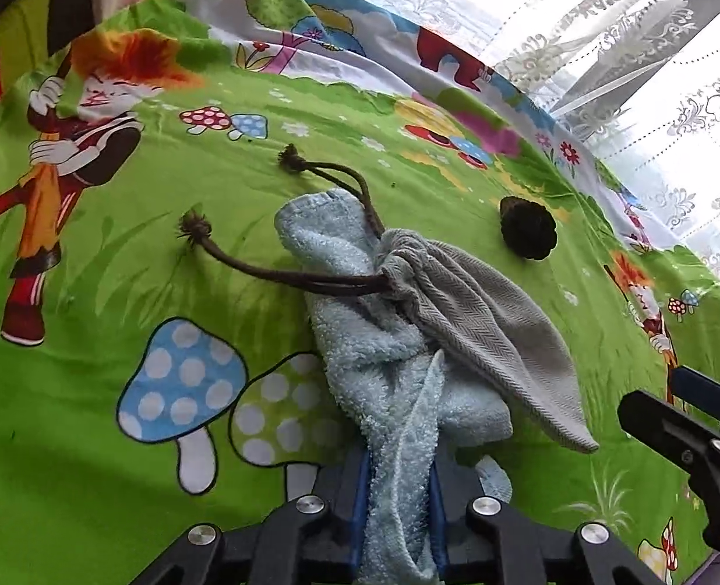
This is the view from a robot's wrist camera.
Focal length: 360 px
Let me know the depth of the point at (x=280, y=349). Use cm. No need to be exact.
14 cm.
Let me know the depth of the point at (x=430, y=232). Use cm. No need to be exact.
23 cm.
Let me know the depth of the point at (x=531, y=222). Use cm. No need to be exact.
25 cm.
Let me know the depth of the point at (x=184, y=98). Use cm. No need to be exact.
22 cm.
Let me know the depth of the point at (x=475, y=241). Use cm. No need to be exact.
25 cm.
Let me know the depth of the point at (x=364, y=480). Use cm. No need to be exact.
8 cm.
